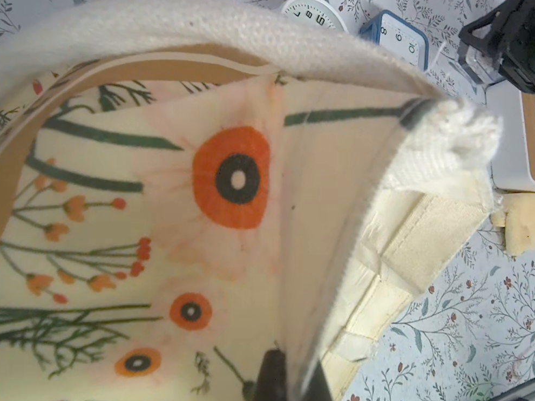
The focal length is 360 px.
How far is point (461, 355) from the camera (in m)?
0.504
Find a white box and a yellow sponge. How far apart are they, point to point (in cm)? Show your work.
White box: pixel (530, 144), depth ~ 59.6 cm
Yellow sponge: pixel (530, 217), depth ~ 60.3 cm
Gap in the image plane ~ 11.3 cm
Depth gap = 60.3 - 59.6 = 0.7 cm
Straight-line distance = sqrt(gap in the image plane**2 + depth gap**2) = sqrt(11.3**2 + 0.7**2) = 11.3 cm
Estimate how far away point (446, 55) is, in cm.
59.2
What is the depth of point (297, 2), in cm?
40.9
